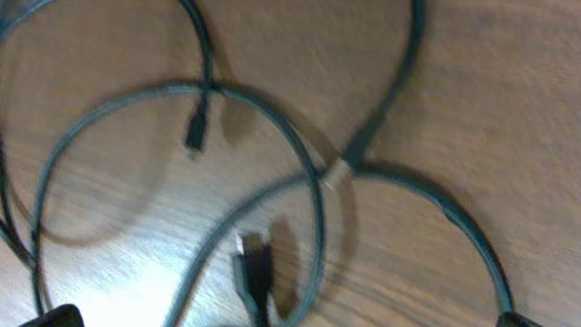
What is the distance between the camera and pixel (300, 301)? Approximately 218 millimeters.
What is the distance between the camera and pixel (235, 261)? Approximately 223 millimeters.
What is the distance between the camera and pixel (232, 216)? Approximately 240 millimeters.
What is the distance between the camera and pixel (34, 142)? Approximately 325 millimeters.
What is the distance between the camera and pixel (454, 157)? Approximately 185 millimeters.
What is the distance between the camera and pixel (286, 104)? Approximately 223 millimeters.
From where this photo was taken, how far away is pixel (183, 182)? 256 millimeters.
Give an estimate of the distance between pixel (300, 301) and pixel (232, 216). Close to 62 millimeters.
